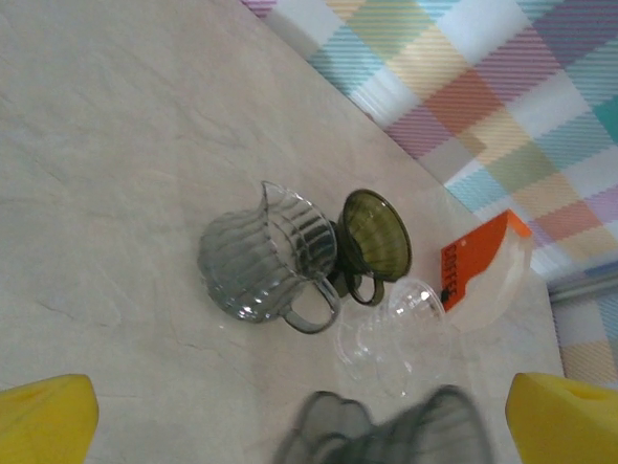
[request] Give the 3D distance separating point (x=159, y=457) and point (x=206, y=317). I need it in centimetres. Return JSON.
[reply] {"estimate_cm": 11.2}
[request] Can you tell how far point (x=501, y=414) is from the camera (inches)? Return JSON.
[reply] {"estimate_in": 24.1}
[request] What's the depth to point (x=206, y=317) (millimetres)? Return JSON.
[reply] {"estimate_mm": 357}
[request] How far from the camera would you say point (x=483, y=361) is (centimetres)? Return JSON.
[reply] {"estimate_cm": 63.6}
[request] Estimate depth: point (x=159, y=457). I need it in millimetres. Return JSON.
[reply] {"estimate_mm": 288}
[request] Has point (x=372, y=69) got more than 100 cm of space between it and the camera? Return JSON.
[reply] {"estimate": false}
